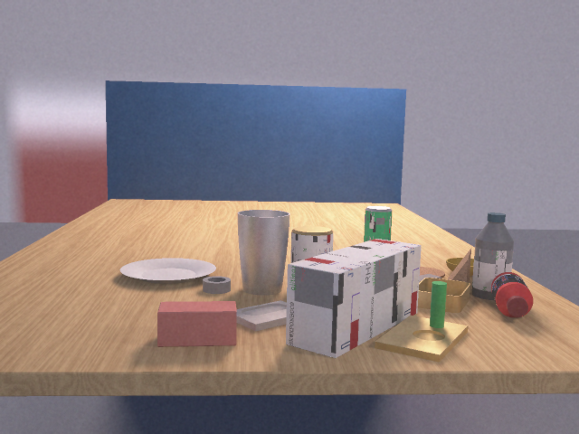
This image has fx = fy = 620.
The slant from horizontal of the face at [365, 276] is 90 deg.
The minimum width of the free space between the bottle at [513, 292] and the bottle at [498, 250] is 1.4cm.
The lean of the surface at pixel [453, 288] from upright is 0 deg.
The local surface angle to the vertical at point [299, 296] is 0 deg.
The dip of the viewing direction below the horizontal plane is 9 deg.
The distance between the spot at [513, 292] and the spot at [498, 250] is 11.9cm.
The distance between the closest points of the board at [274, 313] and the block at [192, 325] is 2.9cm.
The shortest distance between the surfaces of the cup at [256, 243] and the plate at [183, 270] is 7.2cm.
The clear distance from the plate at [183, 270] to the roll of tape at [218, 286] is 2.0cm.
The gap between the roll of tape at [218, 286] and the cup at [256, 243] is 1.9cm.
